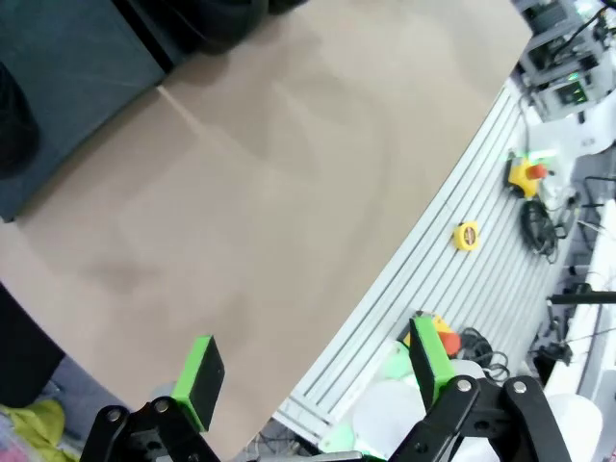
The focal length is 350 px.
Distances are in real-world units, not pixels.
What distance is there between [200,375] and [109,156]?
0.311 metres

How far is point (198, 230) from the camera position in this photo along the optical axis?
0.364 meters

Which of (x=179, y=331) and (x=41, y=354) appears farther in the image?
(x=41, y=354)

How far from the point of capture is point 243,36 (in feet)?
0.920

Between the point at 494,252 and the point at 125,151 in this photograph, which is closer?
the point at 125,151

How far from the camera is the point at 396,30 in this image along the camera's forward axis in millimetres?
503

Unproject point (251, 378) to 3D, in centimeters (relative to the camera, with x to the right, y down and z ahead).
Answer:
(-6.8, 16.4, 37.5)

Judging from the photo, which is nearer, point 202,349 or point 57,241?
point 202,349

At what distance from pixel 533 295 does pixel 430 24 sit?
0.735 meters

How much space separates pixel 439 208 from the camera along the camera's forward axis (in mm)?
686

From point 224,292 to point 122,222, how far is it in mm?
135

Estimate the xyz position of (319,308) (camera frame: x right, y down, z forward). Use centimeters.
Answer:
(1.0, 8.7, 41.4)

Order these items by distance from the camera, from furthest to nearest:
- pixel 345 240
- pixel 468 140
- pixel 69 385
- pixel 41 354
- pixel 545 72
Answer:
pixel 545 72
pixel 69 385
pixel 41 354
pixel 468 140
pixel 345 240

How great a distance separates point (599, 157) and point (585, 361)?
3.097 metres

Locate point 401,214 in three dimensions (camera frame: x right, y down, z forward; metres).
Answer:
(0.127, -0.031, 0.474)

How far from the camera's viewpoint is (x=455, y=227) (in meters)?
0.704

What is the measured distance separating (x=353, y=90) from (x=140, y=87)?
289mm

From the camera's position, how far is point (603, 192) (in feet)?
8.477

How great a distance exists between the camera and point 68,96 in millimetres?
245

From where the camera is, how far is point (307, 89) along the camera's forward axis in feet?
1.406

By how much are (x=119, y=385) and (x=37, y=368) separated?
2.059 ft

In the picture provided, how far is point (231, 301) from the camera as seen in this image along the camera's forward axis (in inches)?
14.68

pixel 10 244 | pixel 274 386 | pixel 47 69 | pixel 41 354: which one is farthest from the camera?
pixel 41 354
